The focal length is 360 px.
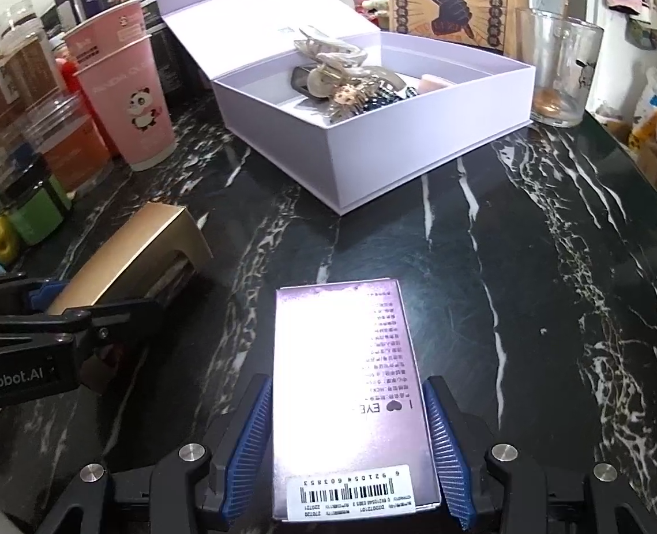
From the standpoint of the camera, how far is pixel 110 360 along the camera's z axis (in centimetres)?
14.7

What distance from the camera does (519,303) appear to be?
0.511ft

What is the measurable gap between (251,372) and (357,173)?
0.128 m

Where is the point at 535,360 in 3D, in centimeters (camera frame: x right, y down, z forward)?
(9.1, 4.0, 13.4)

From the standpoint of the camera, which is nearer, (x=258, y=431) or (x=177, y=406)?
(x=258, y=431)

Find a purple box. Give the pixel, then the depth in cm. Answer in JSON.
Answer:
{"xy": [350, 391], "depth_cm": 11.1}

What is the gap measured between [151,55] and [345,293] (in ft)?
1.045

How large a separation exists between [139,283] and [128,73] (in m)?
0.236

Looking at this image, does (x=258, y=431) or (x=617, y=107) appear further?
(x=617, y=107)

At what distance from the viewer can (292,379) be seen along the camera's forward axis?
4.58 inches

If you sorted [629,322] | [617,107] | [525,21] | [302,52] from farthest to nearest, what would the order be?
1. [617,107]
2. [302,52]
3. [525,21]
4. [629,322]

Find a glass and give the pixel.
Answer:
(558, 68)

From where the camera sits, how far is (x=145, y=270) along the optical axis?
15.6cm

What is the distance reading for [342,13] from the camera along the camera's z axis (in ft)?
1.264

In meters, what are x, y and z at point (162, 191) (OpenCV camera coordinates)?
(-0.150, -0.070, 0.292)

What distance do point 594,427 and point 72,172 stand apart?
482 millimetres

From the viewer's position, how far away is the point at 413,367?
0.115 metres

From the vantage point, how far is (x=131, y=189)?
0.312 metres

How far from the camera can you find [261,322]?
6.90 inches

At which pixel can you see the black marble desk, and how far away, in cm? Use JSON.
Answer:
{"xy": [558, 270], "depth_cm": 16.4}
